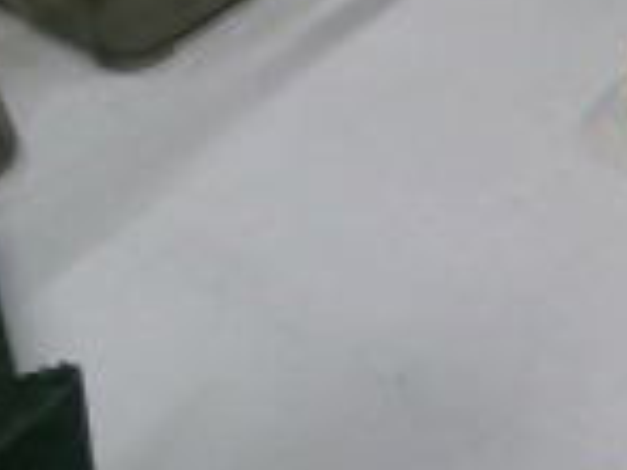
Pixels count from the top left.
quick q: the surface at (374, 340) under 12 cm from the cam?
No
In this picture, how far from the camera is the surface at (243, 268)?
18.3 cm
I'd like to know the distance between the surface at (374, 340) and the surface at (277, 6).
11.1 cm
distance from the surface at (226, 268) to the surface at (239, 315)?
1.2 cm
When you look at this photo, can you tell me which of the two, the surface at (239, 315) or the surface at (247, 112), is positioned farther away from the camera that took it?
The surface at (247, 112)
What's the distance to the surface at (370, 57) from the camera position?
23.0 cm
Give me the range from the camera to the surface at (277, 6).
24.6 cm
